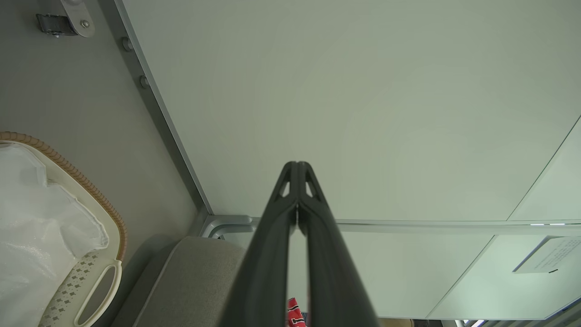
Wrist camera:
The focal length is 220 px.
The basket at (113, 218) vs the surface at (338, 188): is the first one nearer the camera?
Yep

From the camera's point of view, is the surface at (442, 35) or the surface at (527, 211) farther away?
The surface at (527, 211)

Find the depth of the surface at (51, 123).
40.0 centimeters

